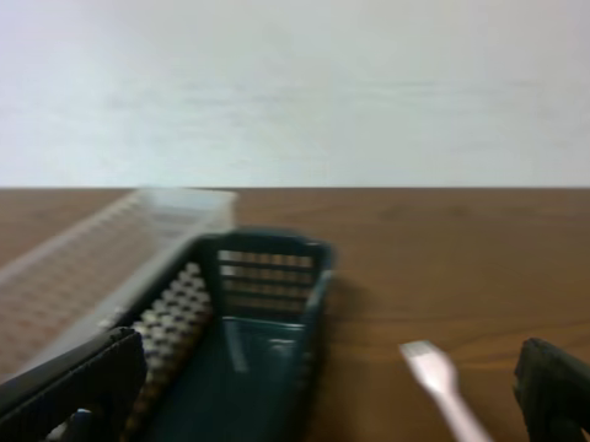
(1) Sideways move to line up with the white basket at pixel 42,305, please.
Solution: left by 24.7 cm
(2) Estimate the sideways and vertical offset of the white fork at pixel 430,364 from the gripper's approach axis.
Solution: right by 7.9 cm and down by 15.8 cm
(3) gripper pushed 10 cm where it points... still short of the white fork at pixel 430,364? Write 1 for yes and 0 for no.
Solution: 1
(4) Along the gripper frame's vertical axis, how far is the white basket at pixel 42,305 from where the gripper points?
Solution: down by 13.8 cm
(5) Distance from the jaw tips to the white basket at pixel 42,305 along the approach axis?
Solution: 20.6 cm
